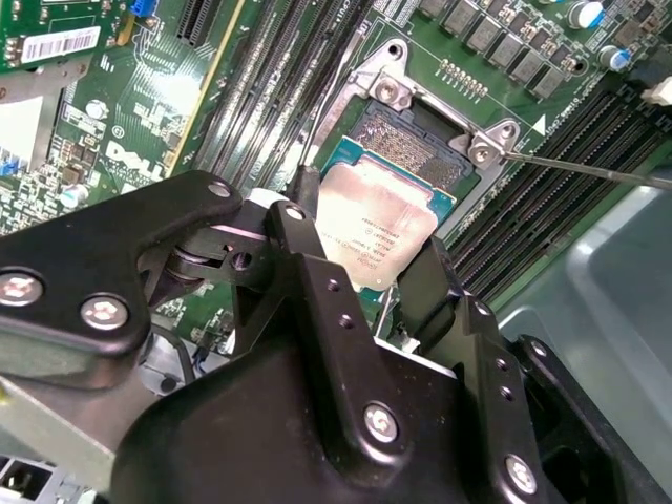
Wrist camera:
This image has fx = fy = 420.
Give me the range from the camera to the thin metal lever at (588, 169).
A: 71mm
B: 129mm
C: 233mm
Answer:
B
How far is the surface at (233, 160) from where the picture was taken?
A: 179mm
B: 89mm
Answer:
A
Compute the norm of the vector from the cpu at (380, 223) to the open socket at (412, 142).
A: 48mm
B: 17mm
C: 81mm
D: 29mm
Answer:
A
